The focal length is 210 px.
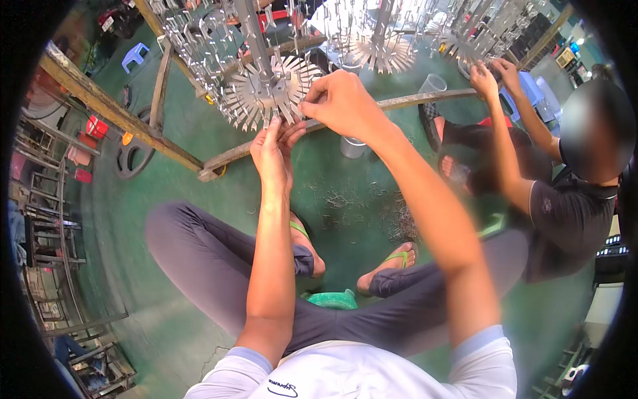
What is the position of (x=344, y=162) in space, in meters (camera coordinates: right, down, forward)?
(0.086, -0.136, 0.784)

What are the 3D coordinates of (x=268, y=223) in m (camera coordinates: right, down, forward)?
(-0.088, 0.042, 0.331)

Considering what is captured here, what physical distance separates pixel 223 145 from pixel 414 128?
87.6cm

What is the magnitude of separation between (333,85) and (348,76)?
2.4 cm

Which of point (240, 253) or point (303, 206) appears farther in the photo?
point (303, 206)

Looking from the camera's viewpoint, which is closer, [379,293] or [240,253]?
[240,253]

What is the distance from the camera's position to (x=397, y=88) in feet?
2.769

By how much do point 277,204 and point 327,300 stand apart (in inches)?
14.81

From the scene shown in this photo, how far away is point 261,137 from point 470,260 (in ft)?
1.271

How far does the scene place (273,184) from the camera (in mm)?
327

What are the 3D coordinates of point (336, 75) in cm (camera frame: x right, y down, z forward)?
(1.8, -15.7, 22.9)

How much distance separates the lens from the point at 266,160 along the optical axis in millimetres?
314

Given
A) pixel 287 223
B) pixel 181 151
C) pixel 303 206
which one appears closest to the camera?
pixel 287 223

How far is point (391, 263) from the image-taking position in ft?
2.124

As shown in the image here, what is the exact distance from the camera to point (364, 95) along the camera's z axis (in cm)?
23.2

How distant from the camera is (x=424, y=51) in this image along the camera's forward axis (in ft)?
3.024

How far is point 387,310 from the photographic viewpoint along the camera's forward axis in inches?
14.02

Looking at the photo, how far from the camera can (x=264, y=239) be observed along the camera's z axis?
1.073 feet

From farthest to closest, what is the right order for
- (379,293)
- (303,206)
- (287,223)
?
(303,206) > (379,293) > (287,223)

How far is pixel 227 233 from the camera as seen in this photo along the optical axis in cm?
38.6

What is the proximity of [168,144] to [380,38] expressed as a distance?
0.603 meters

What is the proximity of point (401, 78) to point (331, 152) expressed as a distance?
1.901 ft
